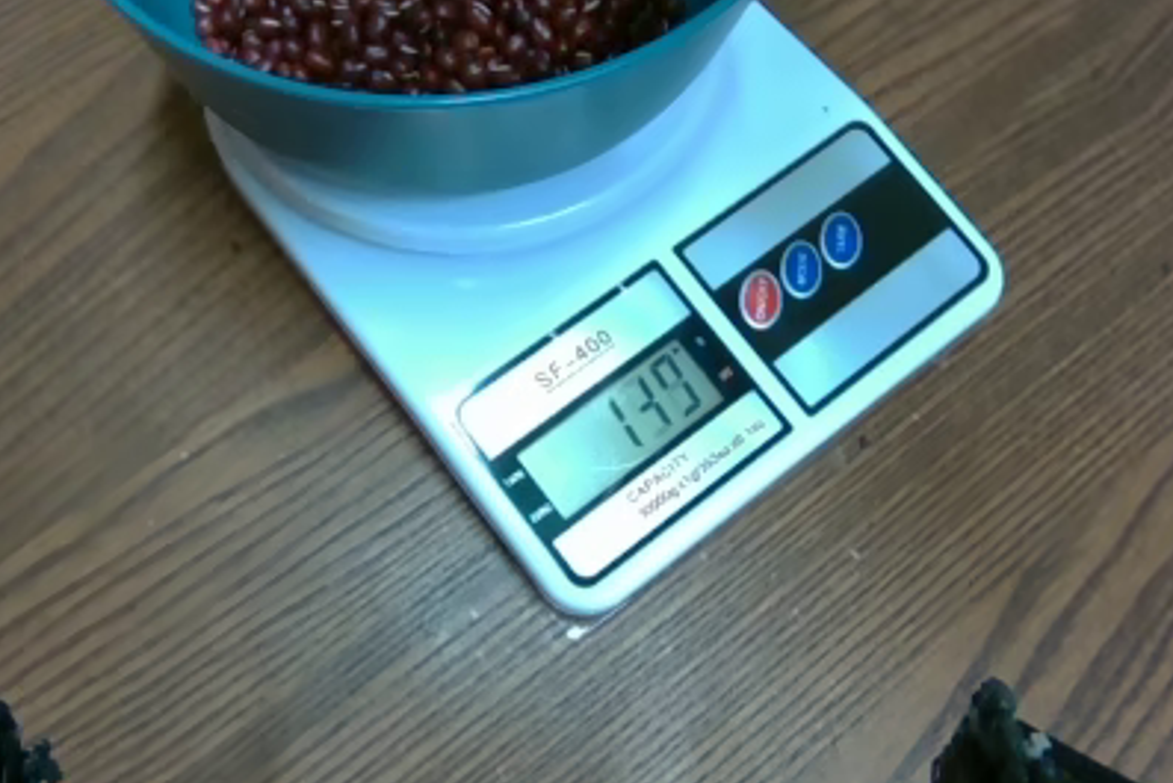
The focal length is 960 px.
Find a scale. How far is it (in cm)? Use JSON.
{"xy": [704, 291], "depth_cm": 24.7}
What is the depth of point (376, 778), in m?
0.227
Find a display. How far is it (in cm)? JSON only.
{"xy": [636, 415], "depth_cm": 23.9}
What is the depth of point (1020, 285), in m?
0.270
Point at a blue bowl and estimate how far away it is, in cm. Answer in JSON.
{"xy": [480, 143], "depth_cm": 18.8}
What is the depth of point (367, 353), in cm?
24.4
